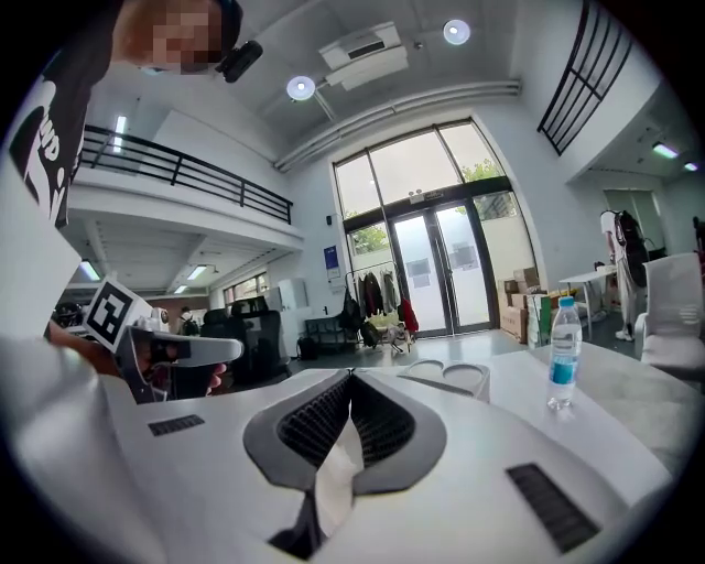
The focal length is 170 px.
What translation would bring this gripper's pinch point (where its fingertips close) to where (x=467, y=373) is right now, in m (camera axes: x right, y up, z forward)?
(0.266, -0.151, 0.195)

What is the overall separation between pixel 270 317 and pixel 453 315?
2896mm

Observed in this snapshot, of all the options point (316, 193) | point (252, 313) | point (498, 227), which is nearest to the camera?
point (252, 313)

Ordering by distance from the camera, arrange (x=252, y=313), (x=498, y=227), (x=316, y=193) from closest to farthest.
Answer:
(x=252, y=313) < (x=498, y=227) < (x=316, y=193)

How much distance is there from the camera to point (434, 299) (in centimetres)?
284.3

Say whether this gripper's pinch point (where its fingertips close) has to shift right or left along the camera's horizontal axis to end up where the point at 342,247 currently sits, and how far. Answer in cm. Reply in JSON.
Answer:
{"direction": "left", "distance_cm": 21.3}

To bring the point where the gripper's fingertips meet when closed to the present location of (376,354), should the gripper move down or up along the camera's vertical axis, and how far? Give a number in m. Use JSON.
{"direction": "down", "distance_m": 1.151}

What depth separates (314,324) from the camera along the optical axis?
3.30m

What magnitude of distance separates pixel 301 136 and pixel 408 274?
4.62m

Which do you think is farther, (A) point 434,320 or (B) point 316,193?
(B) point 316,193

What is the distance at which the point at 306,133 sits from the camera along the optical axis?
342.3 centimetres

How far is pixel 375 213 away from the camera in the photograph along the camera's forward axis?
3209mm

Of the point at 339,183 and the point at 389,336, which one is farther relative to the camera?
the point at 339,183

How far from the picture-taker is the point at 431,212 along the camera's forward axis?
283.4 centimetres

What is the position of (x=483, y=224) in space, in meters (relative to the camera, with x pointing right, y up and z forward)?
(2.389, 1.104, 2.474)

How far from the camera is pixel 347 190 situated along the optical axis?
3.50m

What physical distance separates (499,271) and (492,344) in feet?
4.37

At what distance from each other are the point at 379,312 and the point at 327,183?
9.891ft

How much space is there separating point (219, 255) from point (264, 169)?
225.8cm

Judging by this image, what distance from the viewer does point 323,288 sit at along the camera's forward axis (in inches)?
133.31

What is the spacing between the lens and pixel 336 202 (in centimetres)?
335.5

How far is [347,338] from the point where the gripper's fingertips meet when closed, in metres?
3.15

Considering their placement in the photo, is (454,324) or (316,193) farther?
(316,193)

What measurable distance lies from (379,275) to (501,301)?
217.0 cm

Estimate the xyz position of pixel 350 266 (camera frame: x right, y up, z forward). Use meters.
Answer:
(-0.045, 0.369, 3.348)

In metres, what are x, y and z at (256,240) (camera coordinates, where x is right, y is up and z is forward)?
(-1.780, 0.798, 2.725)

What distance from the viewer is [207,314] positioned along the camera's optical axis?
151.6 cm
